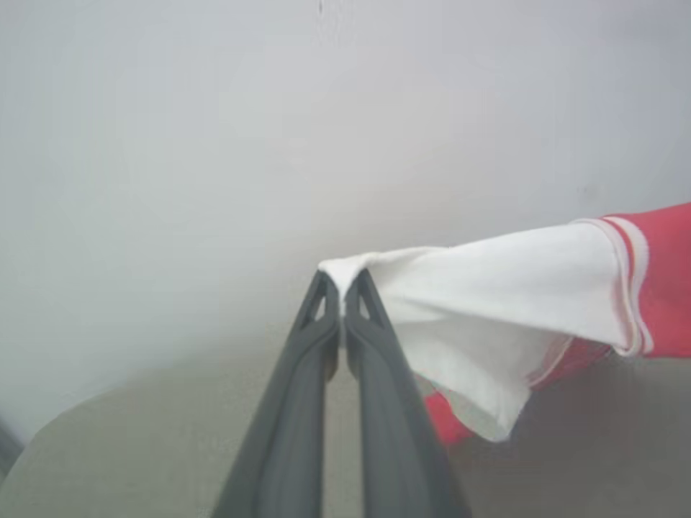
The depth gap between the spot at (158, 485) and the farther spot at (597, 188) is 421 mm.
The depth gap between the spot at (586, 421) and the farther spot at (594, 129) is 299 mm.
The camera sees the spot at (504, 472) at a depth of 340 mm.
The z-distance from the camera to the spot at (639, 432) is 359 mm.
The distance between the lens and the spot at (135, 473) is 360 mm.
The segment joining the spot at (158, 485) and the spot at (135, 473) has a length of 32 mm.
